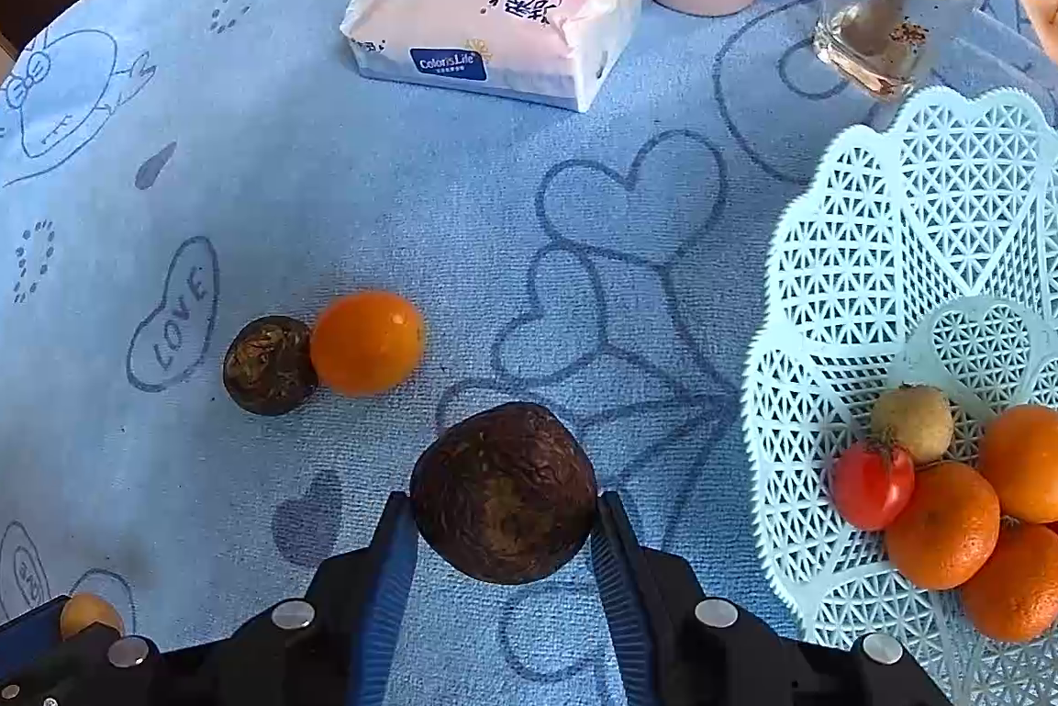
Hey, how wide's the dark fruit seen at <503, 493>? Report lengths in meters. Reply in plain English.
A grasp on the dark fruit seen at <503, 493> requires a jaw opening of about 0.038 m.
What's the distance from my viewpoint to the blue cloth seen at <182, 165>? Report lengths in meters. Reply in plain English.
The blue cloth seen at <182, 165> has a depth from the camera of 0.279 m.
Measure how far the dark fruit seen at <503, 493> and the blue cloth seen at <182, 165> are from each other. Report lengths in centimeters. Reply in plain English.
A straight line from the dark fruit seen at <503, 493> to the blue cloth seen at <182, 165> would be 29.0 cm long.
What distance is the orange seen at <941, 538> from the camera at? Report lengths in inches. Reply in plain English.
Measured from the camera, the orange seen at <941, 538> is 4.6 in away.
